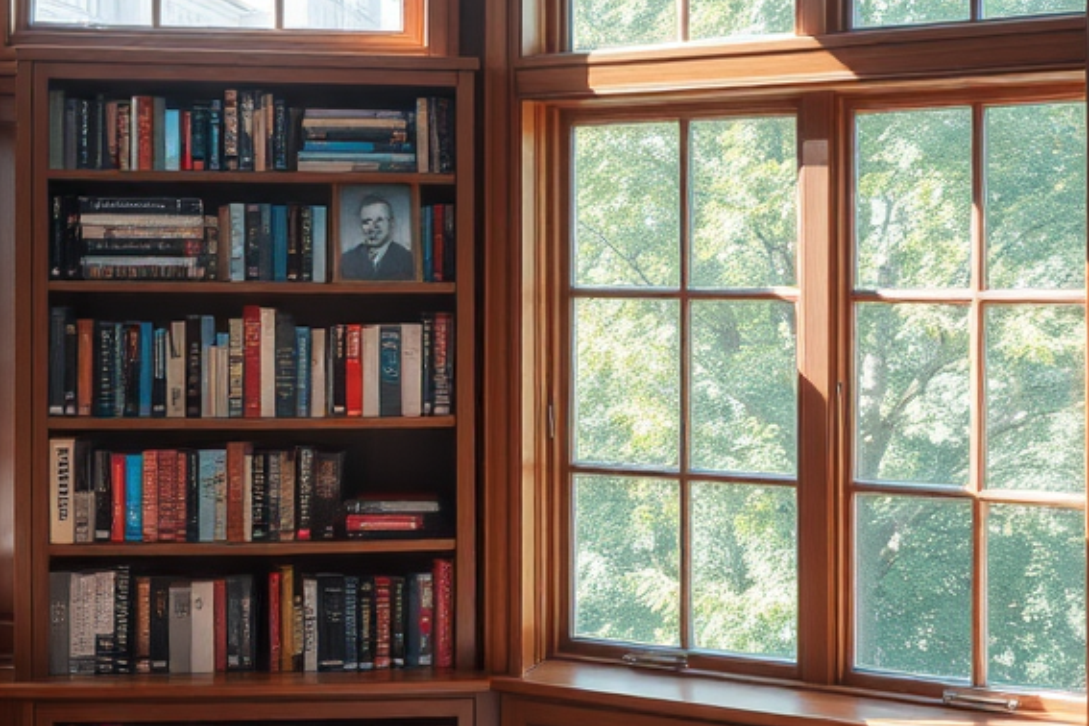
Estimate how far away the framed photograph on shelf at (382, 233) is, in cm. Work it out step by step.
Edges: (375, 185), (375, 282)
True size ~ 21.5 cm
Size in the image = 282 - 185 = 97 px
Focal length ~ 1800 px
Distance from the camera = focal length * true size / size in the image = 1800 * 21.5 / 97 = 399.0 cm
